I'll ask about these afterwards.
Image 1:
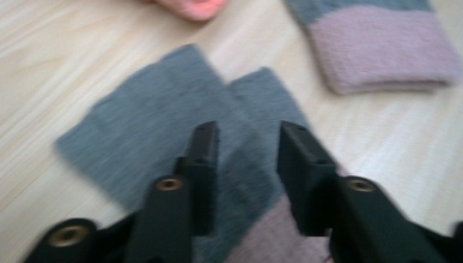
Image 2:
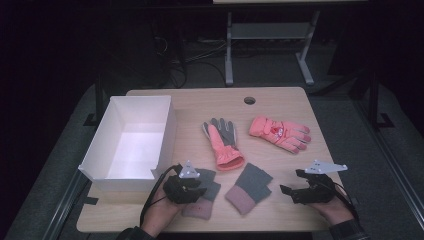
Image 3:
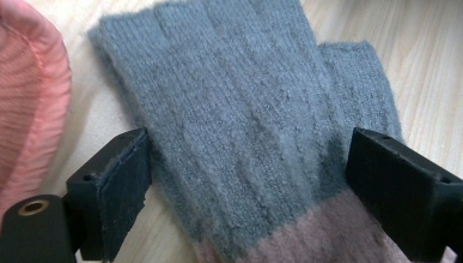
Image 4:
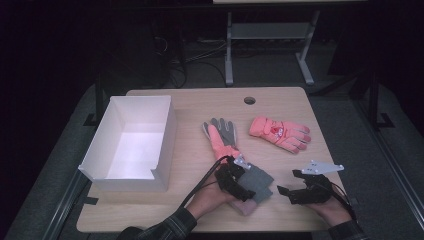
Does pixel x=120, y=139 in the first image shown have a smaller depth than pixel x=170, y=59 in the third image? No
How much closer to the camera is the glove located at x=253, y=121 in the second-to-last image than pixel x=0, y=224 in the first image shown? 0.028 meters
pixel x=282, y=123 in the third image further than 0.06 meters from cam Yes
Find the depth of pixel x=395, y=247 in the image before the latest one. 0.089 meters
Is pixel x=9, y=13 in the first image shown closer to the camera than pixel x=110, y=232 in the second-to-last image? No
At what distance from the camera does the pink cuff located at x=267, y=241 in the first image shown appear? 0.126 meters
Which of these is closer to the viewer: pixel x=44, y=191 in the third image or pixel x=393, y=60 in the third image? Pixel x=44, y=191 in the third image
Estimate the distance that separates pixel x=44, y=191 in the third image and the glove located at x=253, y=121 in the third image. 0.081 meters
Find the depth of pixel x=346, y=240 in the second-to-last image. 0.088 meters
